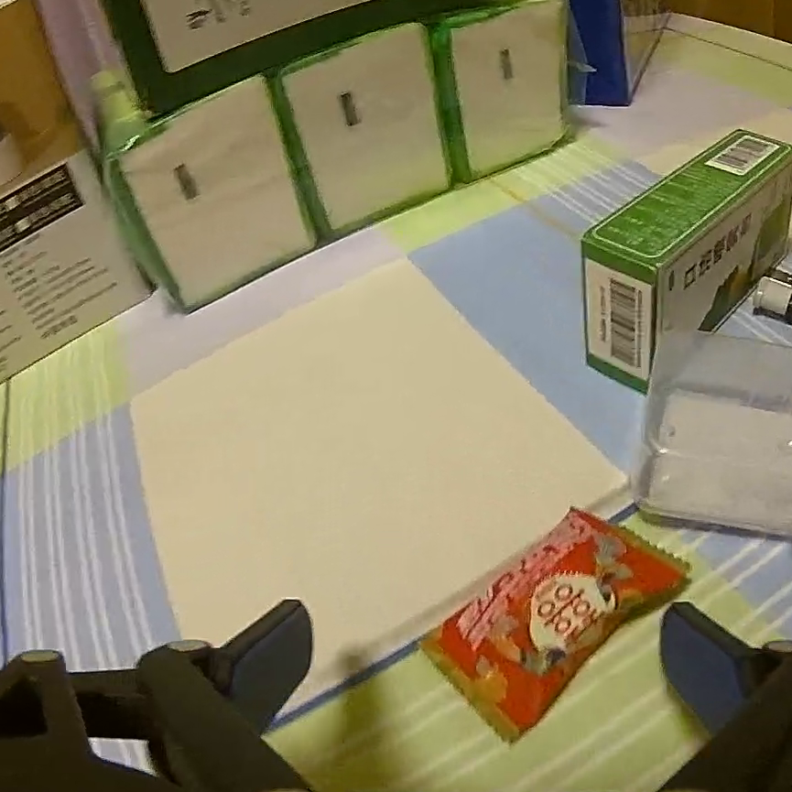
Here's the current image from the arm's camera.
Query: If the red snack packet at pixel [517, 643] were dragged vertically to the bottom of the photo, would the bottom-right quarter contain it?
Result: yes
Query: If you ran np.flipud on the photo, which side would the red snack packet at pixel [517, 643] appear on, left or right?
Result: right
